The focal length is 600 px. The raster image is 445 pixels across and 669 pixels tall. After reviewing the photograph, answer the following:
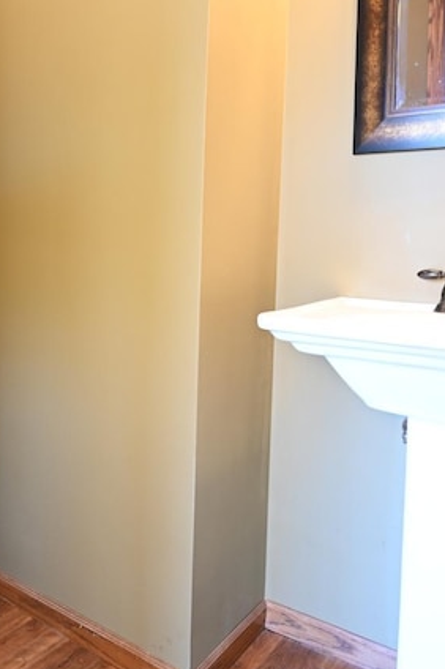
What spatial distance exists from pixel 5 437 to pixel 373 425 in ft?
3.24

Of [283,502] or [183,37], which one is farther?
[283,502]

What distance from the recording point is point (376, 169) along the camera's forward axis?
1.44m

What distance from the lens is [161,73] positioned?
49.9 inches

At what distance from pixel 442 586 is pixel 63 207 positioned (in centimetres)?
115

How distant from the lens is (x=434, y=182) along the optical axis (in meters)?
1.38

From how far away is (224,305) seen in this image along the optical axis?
1.39m

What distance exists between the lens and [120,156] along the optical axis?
1.36 metres

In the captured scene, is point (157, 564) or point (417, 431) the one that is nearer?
point (417, 431)

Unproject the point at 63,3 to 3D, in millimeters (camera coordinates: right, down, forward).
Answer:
(-402, -838, 1384)

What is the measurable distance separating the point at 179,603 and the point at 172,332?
610 mm

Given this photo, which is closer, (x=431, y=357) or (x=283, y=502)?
(x=431, y=357)

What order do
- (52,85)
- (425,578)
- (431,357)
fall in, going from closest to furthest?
(431,357)
(425,578)
(52,85)

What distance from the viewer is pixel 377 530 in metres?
1.56

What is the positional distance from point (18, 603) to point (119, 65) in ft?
4.81

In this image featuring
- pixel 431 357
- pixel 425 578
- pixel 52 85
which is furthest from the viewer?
pixel 52 85

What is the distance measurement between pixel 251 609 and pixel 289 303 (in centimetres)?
81

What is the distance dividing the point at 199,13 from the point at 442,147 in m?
0.61

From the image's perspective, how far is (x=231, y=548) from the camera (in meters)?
1.54

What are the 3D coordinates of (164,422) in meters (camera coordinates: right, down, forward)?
(-0.14, 0.19, 1.38)

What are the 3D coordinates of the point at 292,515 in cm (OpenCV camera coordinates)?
(17, 46, 167)

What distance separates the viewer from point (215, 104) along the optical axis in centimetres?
126

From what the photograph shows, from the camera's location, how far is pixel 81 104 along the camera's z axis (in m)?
1.39
